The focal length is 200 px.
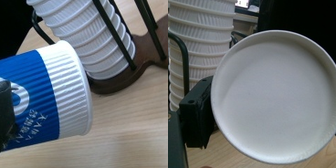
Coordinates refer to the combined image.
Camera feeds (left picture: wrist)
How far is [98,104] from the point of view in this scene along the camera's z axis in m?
0.270

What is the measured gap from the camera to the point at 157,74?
0.801 ft

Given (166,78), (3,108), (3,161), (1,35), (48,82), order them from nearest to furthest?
(3,108) < (48,82) < (166,78) < (3,161) < (1,35)

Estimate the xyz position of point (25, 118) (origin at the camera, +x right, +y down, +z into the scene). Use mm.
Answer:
(-37, 21, 124)

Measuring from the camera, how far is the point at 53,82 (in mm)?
128

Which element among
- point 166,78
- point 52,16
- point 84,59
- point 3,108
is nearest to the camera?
point 3,108

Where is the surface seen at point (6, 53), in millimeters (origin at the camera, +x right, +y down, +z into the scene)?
(-507, -202, 1297)

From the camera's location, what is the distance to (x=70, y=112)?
0.133 metres

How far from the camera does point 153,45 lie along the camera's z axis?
0.261 metres

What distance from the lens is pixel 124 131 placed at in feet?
0.729

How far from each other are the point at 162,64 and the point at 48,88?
161mm

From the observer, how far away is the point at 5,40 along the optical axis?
1.303 m

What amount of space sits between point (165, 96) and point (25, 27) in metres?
1.351

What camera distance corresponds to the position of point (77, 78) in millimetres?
132

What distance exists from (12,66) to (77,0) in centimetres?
10.7

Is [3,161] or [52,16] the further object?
[3,161]

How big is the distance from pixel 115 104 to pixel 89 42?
8.5cm

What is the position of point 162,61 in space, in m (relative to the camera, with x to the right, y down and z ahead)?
(0.095, -0.027, 0.237)

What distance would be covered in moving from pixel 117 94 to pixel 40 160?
134mm

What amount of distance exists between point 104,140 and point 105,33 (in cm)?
12.3

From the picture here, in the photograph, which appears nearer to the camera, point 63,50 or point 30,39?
point 63,50

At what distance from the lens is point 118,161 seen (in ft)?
0.674

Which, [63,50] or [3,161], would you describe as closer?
[63,50]
